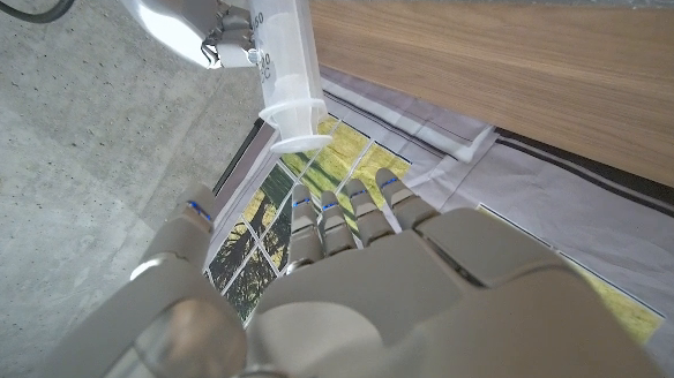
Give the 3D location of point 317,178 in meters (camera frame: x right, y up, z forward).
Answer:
(-0.051, 0.026, 0.678)

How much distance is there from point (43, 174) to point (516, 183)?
1075 millimetres

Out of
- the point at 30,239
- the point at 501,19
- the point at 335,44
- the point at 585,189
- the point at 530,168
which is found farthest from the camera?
the point at 30,239

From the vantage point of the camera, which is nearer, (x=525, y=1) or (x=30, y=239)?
(x=525, y=1)

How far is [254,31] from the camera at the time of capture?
8.38 inches

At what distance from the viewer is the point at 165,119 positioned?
75.9 centimetres

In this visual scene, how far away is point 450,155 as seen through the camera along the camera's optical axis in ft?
1.68

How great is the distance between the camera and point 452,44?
0.38 m

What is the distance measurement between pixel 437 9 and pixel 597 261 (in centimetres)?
37.3

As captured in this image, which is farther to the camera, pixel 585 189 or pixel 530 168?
pixel 530 168

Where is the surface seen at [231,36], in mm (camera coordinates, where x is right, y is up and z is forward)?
(-103, 137, 251)

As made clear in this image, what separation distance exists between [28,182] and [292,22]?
34.31 inches

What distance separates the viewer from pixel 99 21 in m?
0.59

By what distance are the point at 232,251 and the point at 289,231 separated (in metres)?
0.22

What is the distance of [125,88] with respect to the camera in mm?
673

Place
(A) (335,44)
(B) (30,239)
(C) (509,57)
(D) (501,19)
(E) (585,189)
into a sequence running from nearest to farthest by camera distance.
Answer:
(D) (501,19) → (C) (509,57) → (E) (585,189) → (A) (335,44) → (B) (30,239)

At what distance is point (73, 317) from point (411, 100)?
1239 millimetres

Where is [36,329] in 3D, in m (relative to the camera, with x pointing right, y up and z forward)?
(-0.952, -0.408, 0.802)

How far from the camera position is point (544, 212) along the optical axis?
40.0cm

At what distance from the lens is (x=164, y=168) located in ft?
2.68

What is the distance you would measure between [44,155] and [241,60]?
0.75m

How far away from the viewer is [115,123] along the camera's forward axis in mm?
695

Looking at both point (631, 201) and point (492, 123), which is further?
point (492, 123)
